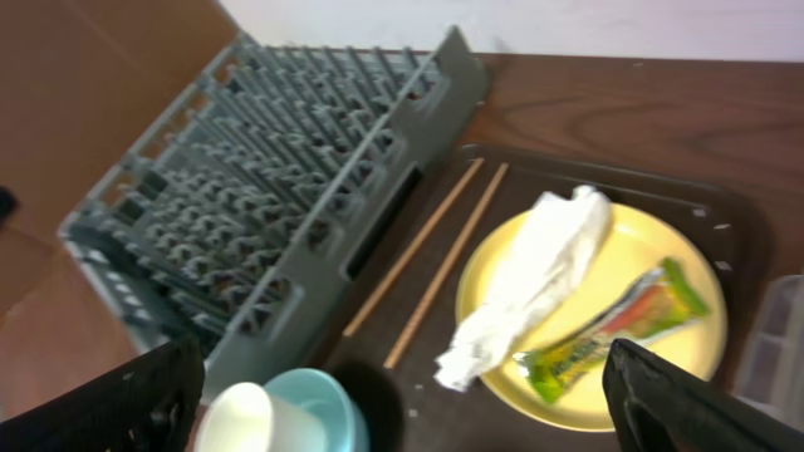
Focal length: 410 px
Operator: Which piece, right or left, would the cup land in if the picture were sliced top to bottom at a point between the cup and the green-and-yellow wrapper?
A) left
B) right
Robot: A
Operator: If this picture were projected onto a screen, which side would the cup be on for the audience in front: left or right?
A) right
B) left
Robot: B
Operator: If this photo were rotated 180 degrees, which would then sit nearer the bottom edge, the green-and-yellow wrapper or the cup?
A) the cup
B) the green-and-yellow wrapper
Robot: B
